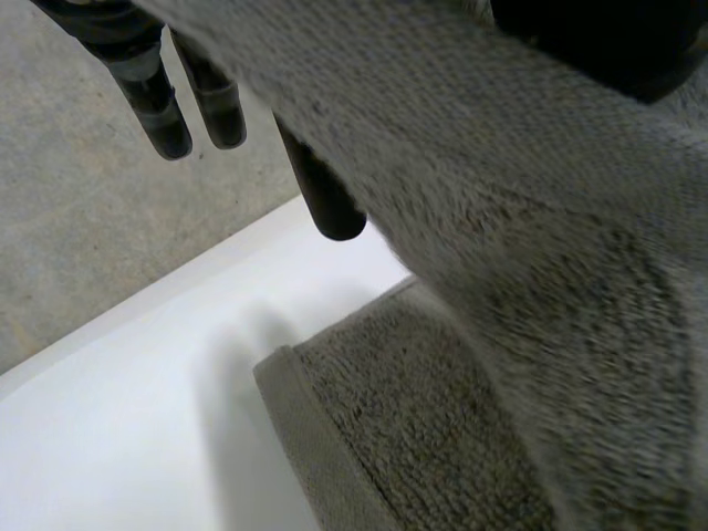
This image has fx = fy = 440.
> What depth does the camera see the point at (180, 254) at? Reply in plain English.
I'd say 52.9 cm.
> how far is the point at (131, 165) from the point at (86, 252) in real life
Reply in plain English.
Around 11.1 cm, point to point.
> Taking depth into account, what's the distance between the point at (180, 254) and the point at (163, 241)? Reply in plain English.
About 2.5 cm apart.
> In the actual world, the point at (141, 279) is how far from the point at (231, 242)? Reply in plain English.
Estimated: 11.7 cm.
> Distance of the point at (163, 241) from the lens? Reply in plain English.
That's 51.9 cm.
> What's the depth to the point at (231, 242)? Reply in plain English.
Close to 51.7 cm.
> What is the distance between the camera and the point at (86, 252)? Reply in plain English.
The point at (86, 252) sits about 48.7 cm away.
